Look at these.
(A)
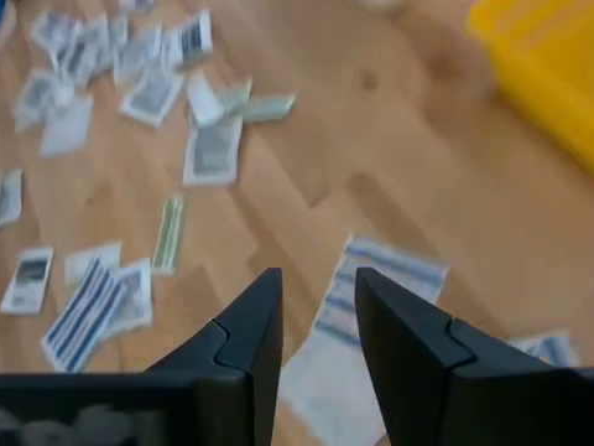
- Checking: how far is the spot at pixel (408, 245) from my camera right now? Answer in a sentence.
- From where the picture was taken, the spot at pixel (408, 245) is about 23.4cm away.
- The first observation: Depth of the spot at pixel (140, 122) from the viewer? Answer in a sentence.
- Measured from the camera, the spot at pixel (140, 122) is 35.9cm away.
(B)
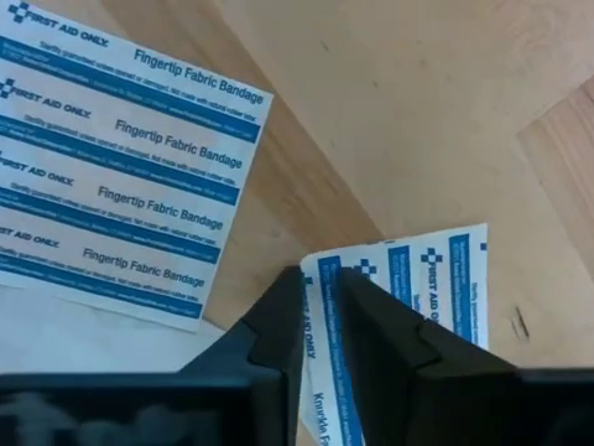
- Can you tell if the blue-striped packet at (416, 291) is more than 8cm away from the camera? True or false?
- True.
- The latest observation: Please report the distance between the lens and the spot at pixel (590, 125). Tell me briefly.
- The spot at pixel (590, 125) is at a depth of 10.8cm.
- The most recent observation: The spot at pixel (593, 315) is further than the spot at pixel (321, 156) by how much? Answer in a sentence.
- The spot at pixel (593, 315) sits deeper in the scene than the spot at pixel (321, 156), by 3.1cm.
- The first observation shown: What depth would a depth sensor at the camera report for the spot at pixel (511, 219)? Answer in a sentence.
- The spot at pixel (511, 219) appears at a camera distance of 21.8cm.
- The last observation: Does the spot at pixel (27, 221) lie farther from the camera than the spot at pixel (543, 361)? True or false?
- False.
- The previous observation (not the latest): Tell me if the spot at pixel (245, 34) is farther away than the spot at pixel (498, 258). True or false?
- True.
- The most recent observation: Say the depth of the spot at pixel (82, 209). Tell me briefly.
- The camera depth at the spot at pixel (82, 209) is 9.1cm.
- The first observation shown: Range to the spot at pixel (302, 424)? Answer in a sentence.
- The distance from the camera to the spot at pixel (302, 424) is 22.7cm.
